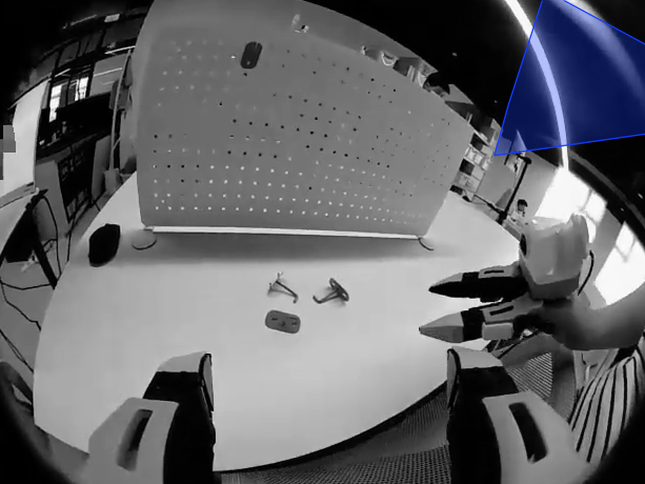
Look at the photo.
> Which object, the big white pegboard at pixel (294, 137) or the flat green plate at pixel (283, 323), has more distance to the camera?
the big white pegboard
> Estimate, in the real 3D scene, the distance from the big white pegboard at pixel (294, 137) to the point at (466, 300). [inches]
around 19.4 inches
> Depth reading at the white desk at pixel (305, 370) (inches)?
around 8.9 inches
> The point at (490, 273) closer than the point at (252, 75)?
yes
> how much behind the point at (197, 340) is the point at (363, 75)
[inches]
around 3.5 inches
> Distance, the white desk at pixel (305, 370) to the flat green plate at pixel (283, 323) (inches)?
around 2.6 inches
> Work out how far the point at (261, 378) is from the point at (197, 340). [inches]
around 3.5 inches
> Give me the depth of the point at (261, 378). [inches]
around 8.0 inches
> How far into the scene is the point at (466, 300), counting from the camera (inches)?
around 16.7 inches
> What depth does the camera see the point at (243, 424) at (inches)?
around 6.0 inches
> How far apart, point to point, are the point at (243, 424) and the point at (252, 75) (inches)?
around 17.2 inches
